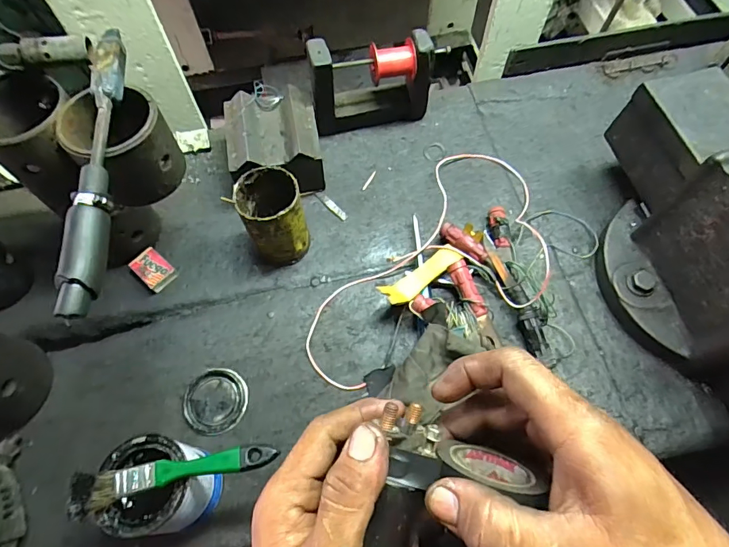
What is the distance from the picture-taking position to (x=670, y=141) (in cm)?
50.8

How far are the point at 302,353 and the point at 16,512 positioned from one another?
0.333 meters

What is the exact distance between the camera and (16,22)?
155.1 cm

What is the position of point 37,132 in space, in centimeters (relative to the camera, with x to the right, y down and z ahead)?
(-29.5, -12.7, 39.8)

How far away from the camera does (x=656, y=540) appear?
6.53 inches

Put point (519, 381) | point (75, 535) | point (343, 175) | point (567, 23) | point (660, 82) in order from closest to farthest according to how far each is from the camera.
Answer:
point (519, 381) < point (75, 535) < point (660, 82) < point (343, 175) < point (567, 23)

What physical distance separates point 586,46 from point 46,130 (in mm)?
750

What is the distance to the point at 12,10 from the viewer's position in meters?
1.515

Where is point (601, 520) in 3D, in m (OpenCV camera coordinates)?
(0.092, 0.096, 0.172)

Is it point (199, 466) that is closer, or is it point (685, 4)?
point (199, 466)

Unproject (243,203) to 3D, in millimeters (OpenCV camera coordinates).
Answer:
(-149, -86, 544)

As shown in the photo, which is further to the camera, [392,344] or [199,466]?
[392,344]

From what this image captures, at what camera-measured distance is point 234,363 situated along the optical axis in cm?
54.5

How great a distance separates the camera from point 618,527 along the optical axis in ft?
0.554

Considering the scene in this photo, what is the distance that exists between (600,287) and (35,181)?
0.651 m

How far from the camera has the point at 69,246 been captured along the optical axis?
0.333 metres

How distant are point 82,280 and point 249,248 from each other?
11.36 inches

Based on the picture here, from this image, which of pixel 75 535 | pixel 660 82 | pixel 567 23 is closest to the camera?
pixel 75 535

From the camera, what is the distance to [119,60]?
0.406 m

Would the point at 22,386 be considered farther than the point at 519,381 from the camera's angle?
Yes

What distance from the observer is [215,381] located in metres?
0.531

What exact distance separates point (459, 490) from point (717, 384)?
482 mm

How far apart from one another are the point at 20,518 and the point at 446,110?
752 millimetres
